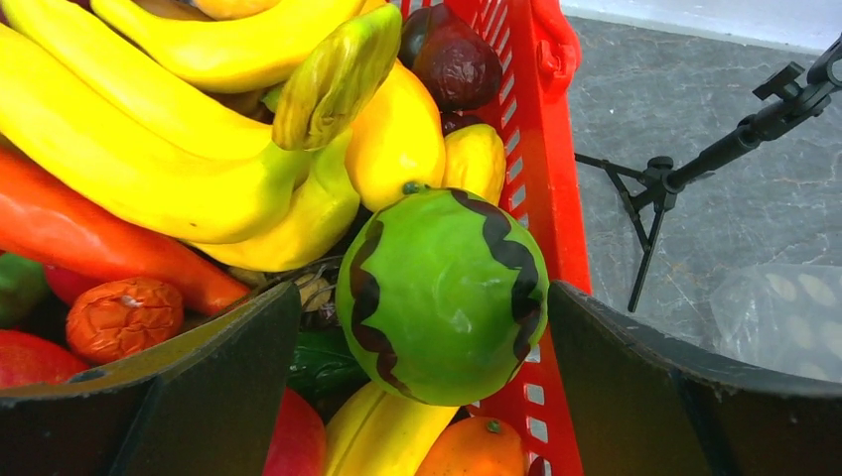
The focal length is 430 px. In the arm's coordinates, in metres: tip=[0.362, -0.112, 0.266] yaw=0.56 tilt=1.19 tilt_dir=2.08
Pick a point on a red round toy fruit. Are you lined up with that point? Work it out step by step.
Red round toy fruit: pixel (36, 361)
Where the gripper would land if lowered vertically: (422, 292)
Gap right in the image ≈ -0.125 m
Gap up in the image ≈ -0.022 m
Image right, in the arm's axes = (cos(yaw), sin(yaw)) = (cos(0.56), sin(0.56)) = (0.847, 0.531)
Image up, in the arm's axes = (-sin(yaw), cos(yaw)) = (-0.531, 0.847)
Move = gap right × image right + gap up × image up = -0.125 × (0.847, 0.531) + (-0.022) × (-0.531, 0.847) = (-0.094, -0.085) m
Target = tip + move = (0.362, -0.112) + (-0.094, -0.085) = (0.268, -0.197) m
Length of the move = √((-0.094)² + (-0.085)²) = 0.127 m
Lined up (within 0.02 m)? 0.127 ≥ 0.02, so no
